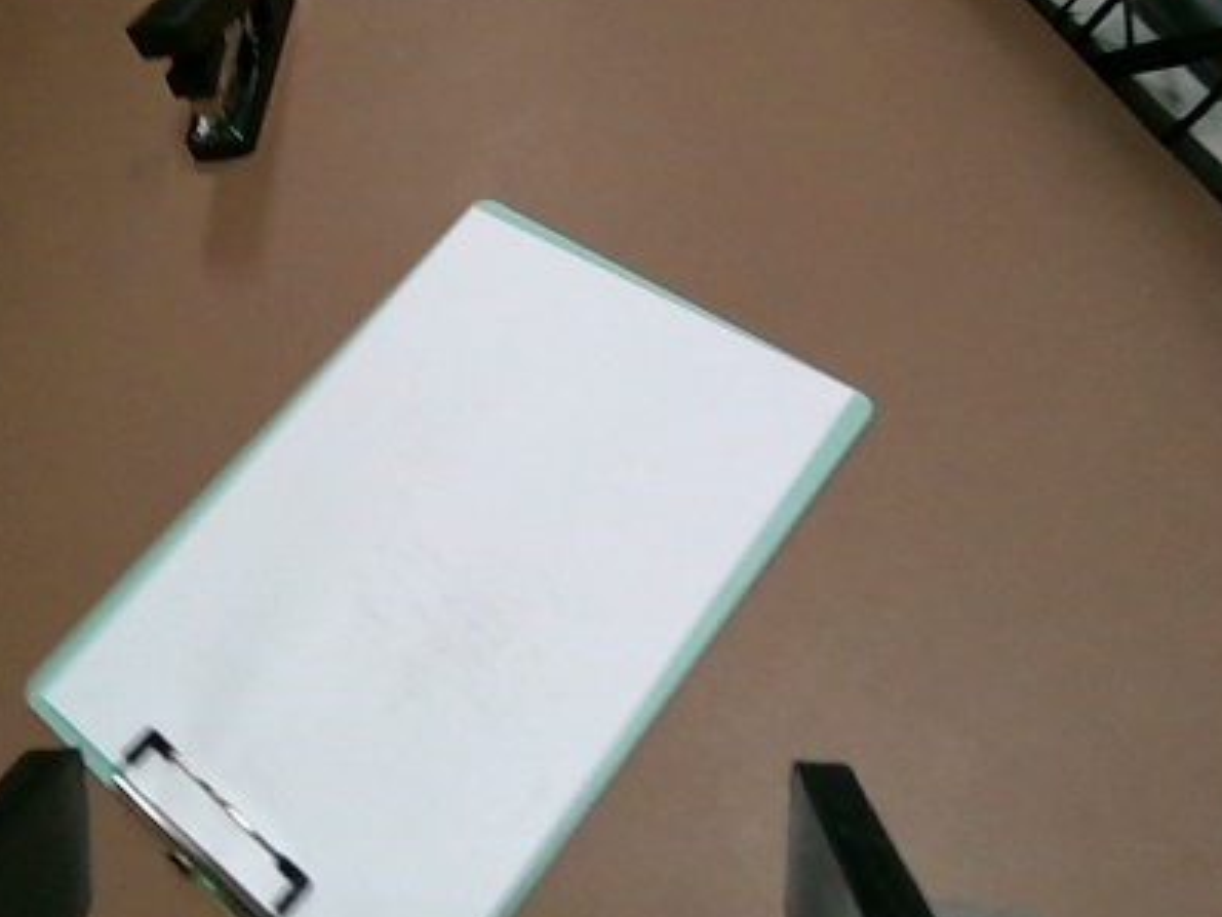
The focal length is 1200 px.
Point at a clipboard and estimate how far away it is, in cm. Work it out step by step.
Pixel: (392, 653)
Endpoints: (206, 887), (646, 283)
Apparent size = sqrt((646 - 206)**2 + (887 - 283)**2) = 747 px
True size ~ 30.8 cm
Depth = focal length * true size / apparent size = 1200 * 30.8 / 747 = 49.5 cm
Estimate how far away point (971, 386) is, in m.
0.489
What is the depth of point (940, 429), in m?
0.482
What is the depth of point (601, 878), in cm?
41.6
